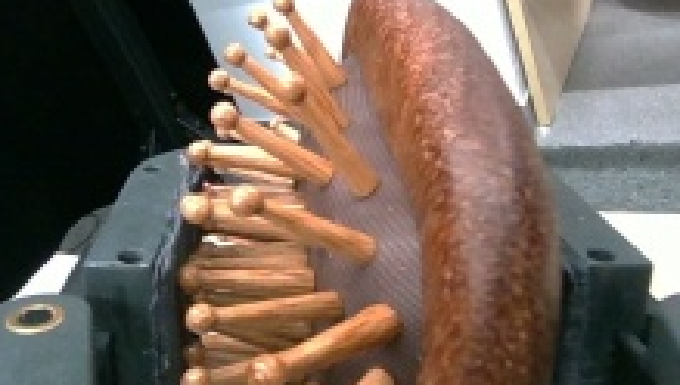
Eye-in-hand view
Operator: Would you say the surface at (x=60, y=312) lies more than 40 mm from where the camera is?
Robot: yes
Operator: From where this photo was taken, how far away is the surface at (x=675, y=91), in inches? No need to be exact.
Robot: 57 in
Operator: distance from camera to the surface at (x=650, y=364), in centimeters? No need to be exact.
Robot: 8 cm
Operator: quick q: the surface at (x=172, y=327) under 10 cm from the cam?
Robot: yes
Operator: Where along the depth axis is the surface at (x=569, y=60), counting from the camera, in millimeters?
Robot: 1643 mm
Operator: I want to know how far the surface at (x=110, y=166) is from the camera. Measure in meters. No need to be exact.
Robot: 1.54 m
